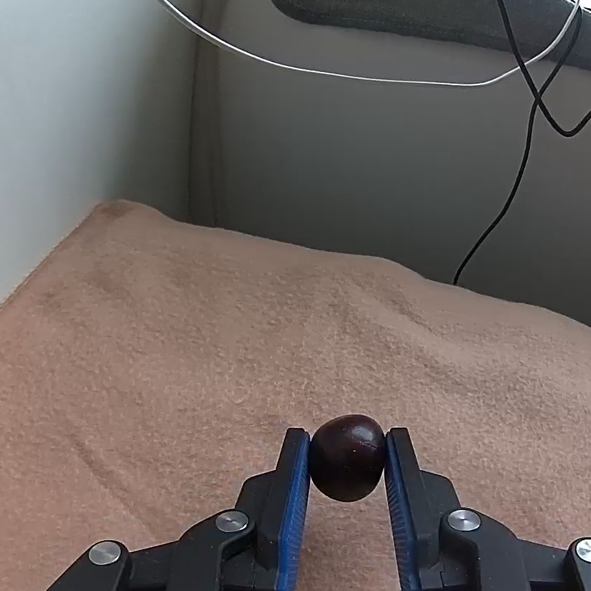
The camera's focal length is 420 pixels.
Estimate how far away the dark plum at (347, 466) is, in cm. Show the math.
Actual size ≈ 2.5 cm
Endpoints: (347, 414), (347, 502)
Size in the image = 502 − 414 = 88 px
Distance = focal length × actual size / size in the image = 420 × 2.5 / 88 = 11.9 cm
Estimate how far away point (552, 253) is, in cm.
35.4
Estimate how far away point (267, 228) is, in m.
0.380
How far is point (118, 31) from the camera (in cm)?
16.2
